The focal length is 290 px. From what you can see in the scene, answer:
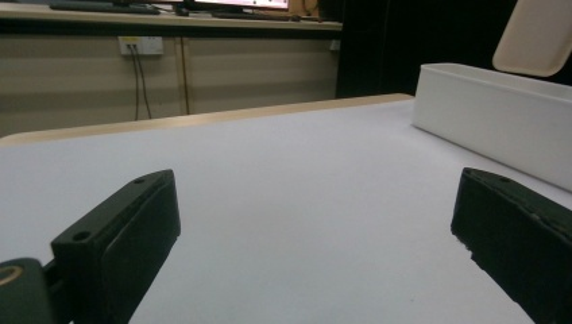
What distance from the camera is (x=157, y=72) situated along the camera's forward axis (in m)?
1.336

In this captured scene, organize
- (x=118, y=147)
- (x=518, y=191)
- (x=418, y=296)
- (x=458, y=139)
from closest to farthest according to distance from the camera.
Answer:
(x=518, y=191)
(x=418, y=296)
(x=118, y=147)
(x=458, y=139)

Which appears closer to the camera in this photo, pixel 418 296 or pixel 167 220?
pixel 167 220

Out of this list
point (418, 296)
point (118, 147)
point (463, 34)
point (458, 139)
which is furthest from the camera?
point (463, 34)

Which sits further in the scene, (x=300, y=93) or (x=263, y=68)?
(x=300, y=93)

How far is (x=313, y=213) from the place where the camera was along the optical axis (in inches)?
10.43

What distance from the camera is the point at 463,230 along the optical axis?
0.084m

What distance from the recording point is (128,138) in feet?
1.184

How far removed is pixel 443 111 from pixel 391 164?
0.455 ft

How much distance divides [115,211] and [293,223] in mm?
194

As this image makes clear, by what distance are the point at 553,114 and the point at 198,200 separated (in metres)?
0.384

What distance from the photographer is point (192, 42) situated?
1.365 metres

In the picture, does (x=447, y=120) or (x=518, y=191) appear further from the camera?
(x=447, y=120)

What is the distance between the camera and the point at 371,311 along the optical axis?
0.605 ft

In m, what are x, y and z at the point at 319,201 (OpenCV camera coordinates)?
(0.031, 0.038, 0.282)

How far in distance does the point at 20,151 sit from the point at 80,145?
2.12 inches

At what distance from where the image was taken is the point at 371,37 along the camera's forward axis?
1400mm

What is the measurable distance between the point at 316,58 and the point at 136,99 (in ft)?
3.355

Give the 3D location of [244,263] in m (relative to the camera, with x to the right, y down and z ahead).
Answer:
(-0.030, 0.073, 0.211)

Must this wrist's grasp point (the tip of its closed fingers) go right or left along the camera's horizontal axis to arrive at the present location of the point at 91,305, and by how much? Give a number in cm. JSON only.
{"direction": "left", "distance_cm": 4.9}

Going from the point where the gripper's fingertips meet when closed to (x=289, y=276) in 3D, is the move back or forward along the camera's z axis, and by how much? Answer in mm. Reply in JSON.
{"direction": "forward", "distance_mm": 91}

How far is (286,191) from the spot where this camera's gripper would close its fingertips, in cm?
18.2

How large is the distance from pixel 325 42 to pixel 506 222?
6.035 ft

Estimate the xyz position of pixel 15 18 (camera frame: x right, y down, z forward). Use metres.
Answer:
(-0.744, -0.396, 0.802)

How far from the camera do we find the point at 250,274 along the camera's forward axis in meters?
0.203

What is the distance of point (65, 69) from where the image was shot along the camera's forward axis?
3.792 feet

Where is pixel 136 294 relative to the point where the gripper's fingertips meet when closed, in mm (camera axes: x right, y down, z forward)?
(-46, 25, -43)
